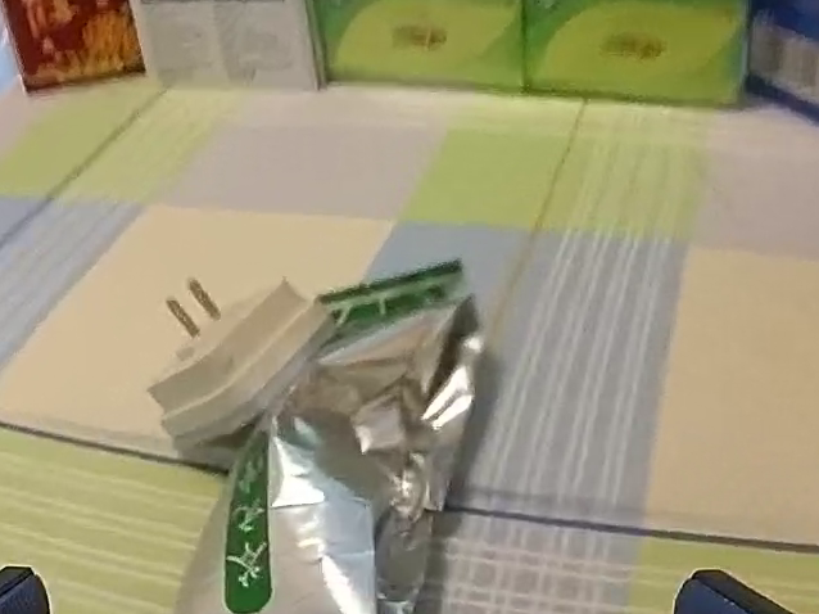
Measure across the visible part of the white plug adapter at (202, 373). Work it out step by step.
Real size ~ 6.6 cm
Edge pixels: (163, 423), (271, 286)
Size in pixels = sqrt((271 - 163)**2 + (423 - 286)**2) = 174 px
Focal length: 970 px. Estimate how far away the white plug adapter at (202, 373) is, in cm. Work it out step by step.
Depth = focal length * real size / size in pixels = 970 * 6.6 / 174 = 36.8 cm
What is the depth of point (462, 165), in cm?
52.3
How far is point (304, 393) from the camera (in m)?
0.332
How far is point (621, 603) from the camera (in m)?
0.302
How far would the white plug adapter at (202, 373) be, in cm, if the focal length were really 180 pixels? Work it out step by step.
Depth = focal length * real size / size in pixels = 180 * 6.6 / 174 = 6.8 cm
